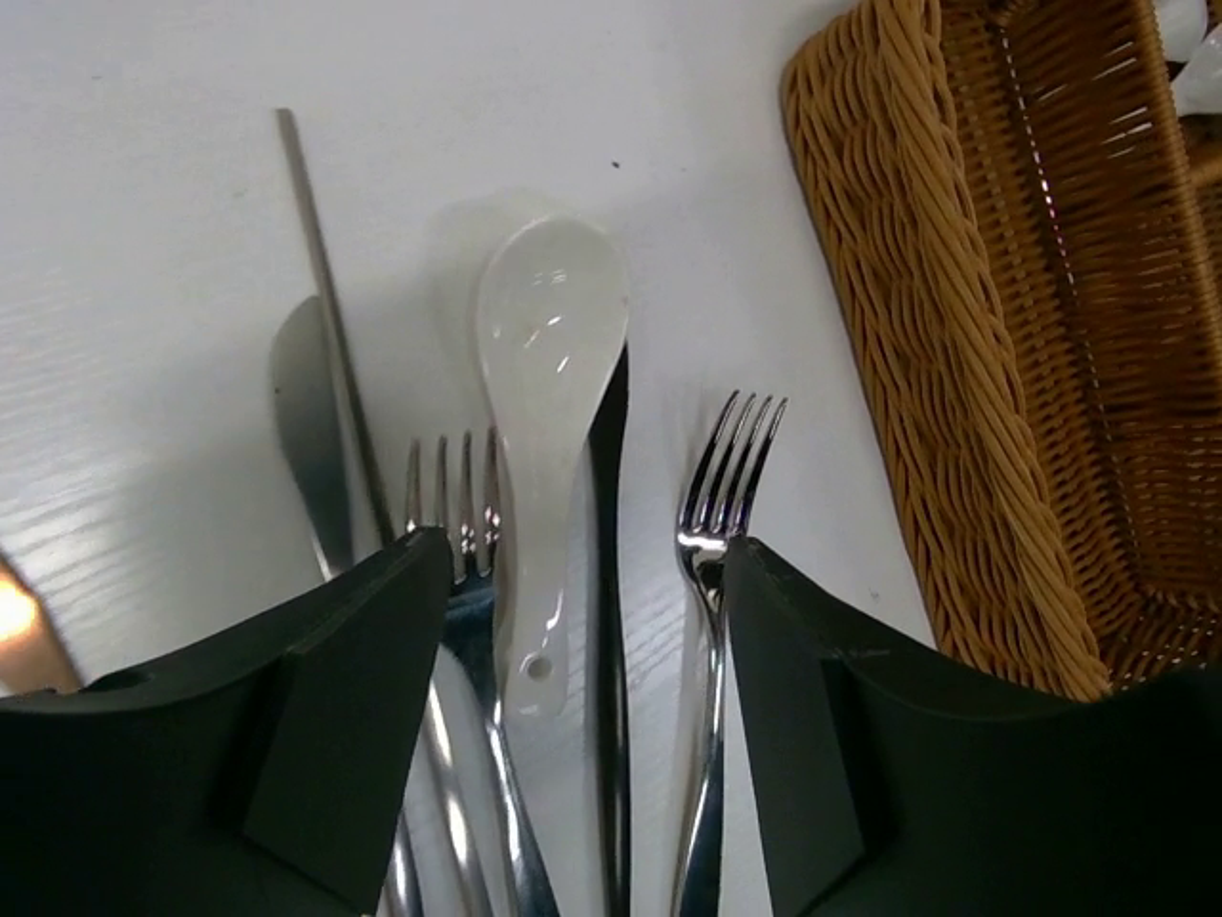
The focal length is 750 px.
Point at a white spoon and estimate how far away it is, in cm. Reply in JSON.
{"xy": [554, 287], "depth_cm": 19.7}
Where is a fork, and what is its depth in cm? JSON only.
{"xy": [715, 511], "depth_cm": 23.7}
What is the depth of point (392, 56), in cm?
19.4
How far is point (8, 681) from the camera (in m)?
0.156
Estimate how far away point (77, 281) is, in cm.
16.2
